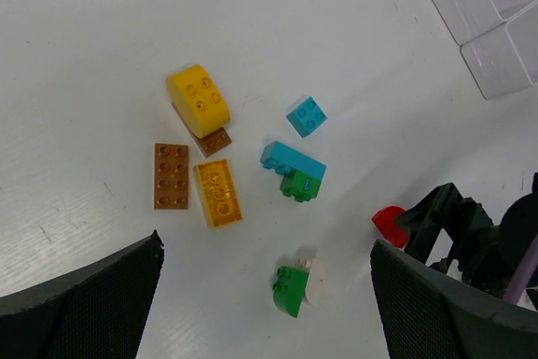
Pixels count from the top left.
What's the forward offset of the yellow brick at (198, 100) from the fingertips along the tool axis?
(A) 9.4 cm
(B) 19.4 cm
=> (B) 19.4 cm
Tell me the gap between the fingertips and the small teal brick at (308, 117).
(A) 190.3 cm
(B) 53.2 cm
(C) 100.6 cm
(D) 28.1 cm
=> (D) 28.1 cm
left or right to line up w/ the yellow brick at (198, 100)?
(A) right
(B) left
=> (B) left
